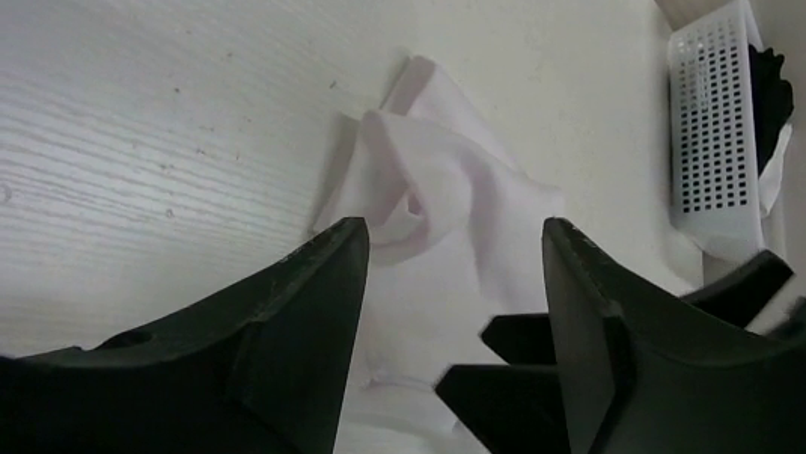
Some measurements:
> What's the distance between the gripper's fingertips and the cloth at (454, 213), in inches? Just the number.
6.7
